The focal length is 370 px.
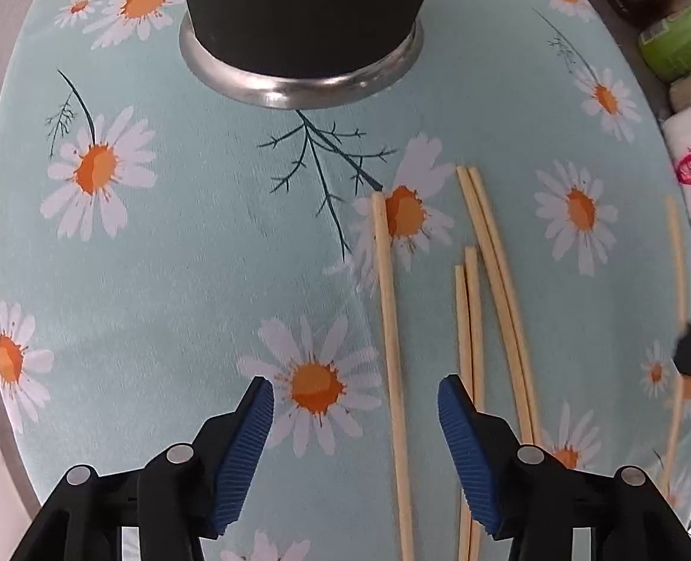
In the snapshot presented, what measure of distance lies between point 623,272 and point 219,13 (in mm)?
227

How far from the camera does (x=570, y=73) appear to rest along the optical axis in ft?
0.56

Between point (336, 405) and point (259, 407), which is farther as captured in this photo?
point (336, 405)

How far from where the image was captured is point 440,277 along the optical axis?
0.476ft

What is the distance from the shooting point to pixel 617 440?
152mm

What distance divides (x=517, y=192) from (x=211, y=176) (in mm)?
135

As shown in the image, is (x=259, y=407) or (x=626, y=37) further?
(x=626, y=37)

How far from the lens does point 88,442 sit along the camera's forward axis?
0.12 m

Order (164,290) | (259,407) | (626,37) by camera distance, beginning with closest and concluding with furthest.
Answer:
1. (259,407)
2. (164,290)
3. (626,37)

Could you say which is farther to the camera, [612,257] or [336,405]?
[612,257]

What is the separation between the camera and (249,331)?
0.13 meters

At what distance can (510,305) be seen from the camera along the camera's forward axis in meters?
0.15

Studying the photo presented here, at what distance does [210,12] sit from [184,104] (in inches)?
1.83

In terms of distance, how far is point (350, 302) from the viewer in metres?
0.14

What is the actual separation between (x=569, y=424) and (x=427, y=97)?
17.4 cm

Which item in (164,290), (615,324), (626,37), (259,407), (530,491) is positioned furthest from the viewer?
(626,37)

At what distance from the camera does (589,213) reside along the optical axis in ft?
0.53

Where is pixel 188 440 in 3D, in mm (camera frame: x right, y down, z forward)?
(-63, 62, 125)

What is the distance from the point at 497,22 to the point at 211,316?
0.22m

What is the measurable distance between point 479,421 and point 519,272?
0.294ft

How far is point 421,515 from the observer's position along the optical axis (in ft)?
0.44

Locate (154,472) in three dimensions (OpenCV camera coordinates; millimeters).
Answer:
(-42, 41, 64)

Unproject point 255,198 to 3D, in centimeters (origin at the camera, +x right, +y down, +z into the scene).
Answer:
(-3.5, -3.2, 13.8)
